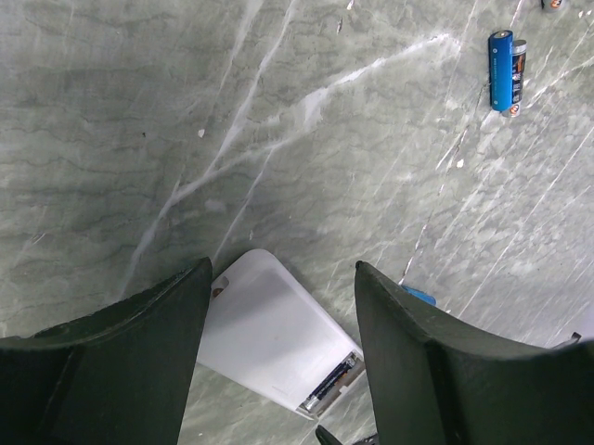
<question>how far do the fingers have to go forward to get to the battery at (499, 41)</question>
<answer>111 mm</answer>
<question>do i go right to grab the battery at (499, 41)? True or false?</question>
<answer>True</answer>
